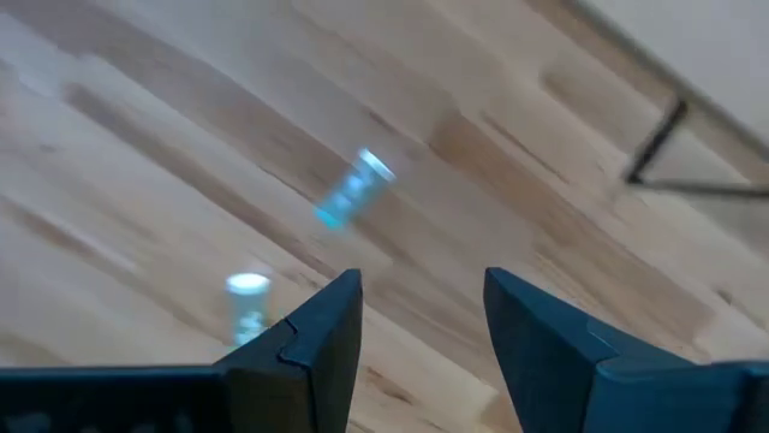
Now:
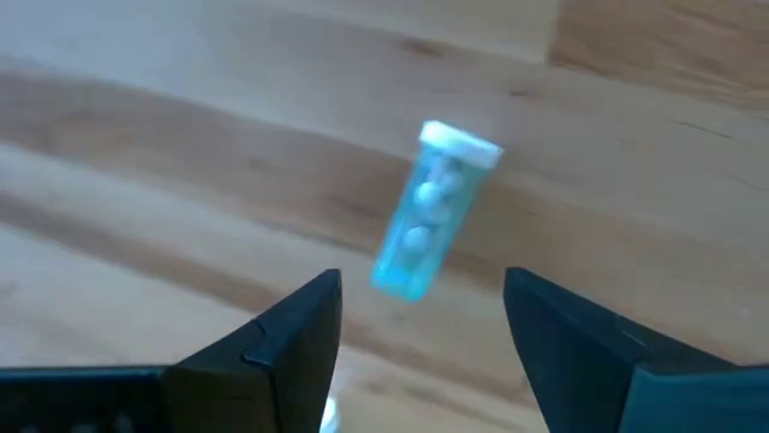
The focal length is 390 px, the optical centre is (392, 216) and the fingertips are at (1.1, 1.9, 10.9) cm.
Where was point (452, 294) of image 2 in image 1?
[354, 239]
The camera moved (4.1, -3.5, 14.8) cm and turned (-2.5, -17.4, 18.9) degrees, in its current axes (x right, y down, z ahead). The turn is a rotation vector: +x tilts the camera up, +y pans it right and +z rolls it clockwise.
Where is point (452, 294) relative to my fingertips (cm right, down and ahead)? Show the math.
Match in image 1: (354, 239)
Lens distortion: small
With the camera's turn undone = (354, 239) rotated by (2.5, 17.4, -18.9) degrees = (478, 214)
Disparity in y = 214 - 294 = -80 px
Pixels from centre = 214 - 216 = -2 px
Depth = (focal length * move down - pixels from centre * move ahead) / disparity = (390 * (-3.5) - (-2) * 14.8) / (-80) = (-1365 - (-29.6)) / (-80) = -1335.4 / (-80) = 16.7 cm
Right of the camera = (x - centre x) * depth / focal length = (452 - 392) * 16.7 / 390 = 2.6 cm
Down from the camera = (y - centre y) * depth / focal length = (294 - 216) * 16.7 / 390 = 3.3 cm
From the fingertips = (right, down, depth) - fingertips = (2.6, 3.3, 16.7) - (1.1, 1.9, 10.9) = (1.5, 1.4, 5.8) cm
Between the fingers? no
